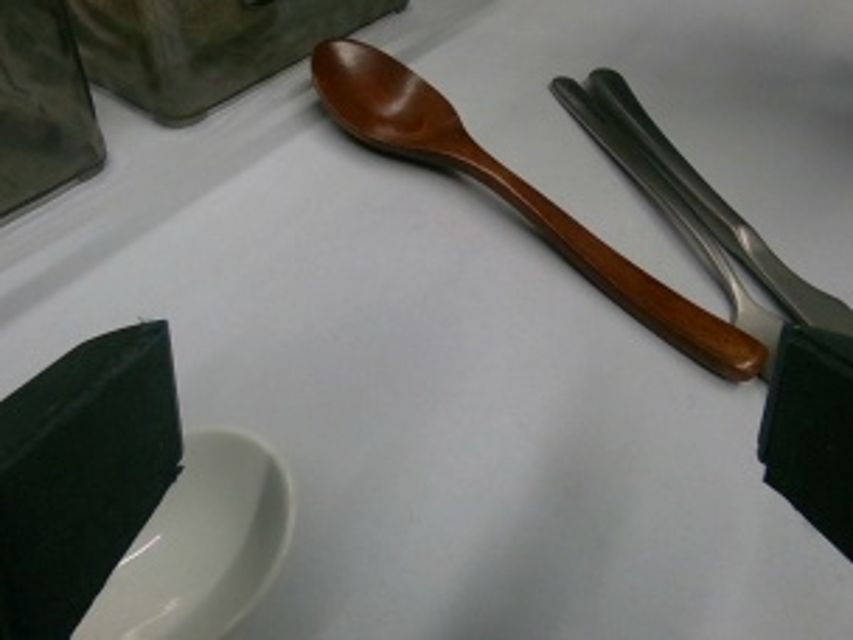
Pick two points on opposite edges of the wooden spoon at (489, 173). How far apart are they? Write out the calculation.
Real span: about 17.7 cm
Edge pixels: (311, 54), (764, 357)
Span in the image = sqrt((764 - 311)^2 + (357 - 54)^2) = 545 px
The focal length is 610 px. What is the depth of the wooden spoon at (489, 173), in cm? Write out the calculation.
Distance from the camera = focal length * real span / span in the image = 610 * 17.7 / 545 = 19.8 cm
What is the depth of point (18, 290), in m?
0.160
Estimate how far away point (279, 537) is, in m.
0.124
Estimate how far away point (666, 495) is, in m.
0.142
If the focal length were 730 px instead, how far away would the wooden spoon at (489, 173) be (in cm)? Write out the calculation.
Distance from the camera = focal length * real span / span in the image = 730 * 17.7 / 545 = 23.7 cm
